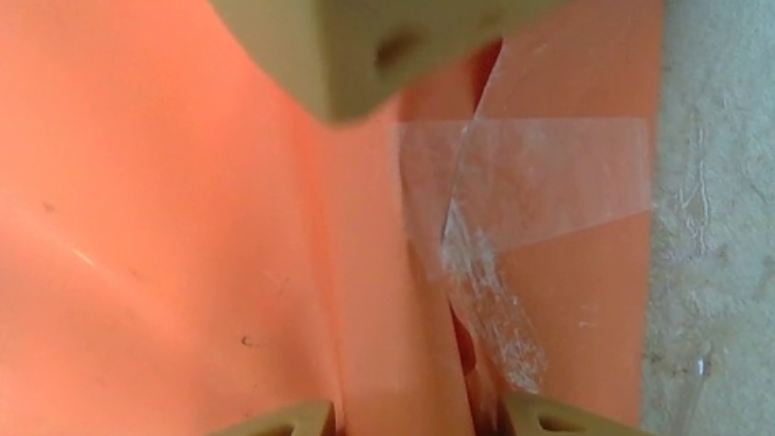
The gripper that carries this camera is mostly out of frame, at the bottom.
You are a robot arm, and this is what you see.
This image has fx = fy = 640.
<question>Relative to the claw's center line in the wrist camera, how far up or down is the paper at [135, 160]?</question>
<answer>Up: 0.9 inches</answer>
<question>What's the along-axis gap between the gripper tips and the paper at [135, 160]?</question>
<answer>Around 1.6 inches</answer>
